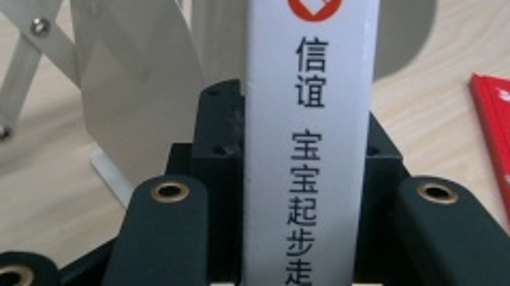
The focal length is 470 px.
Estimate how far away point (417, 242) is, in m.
0.065
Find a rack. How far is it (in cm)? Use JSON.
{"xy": [103, 45], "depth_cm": 20.7}
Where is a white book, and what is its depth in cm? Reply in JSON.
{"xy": [314, 109], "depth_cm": 6.7}
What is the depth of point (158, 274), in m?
0.056
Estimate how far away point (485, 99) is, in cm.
34.9
